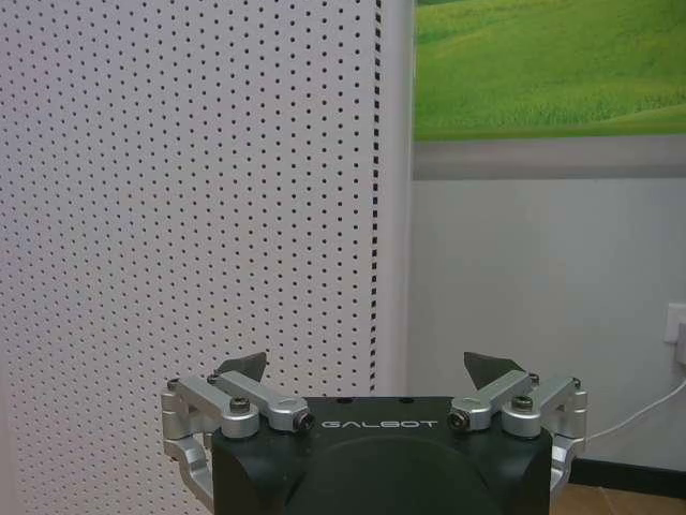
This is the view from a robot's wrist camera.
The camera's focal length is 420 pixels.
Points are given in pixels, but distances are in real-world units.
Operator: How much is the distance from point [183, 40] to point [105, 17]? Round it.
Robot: 10 cm
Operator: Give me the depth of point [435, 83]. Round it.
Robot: 90 cm
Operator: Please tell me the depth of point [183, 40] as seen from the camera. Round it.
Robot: 45 cm
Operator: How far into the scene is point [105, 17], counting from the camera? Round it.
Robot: 47 cm
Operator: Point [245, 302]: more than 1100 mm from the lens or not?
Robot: nope
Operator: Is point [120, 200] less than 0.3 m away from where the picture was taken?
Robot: nope
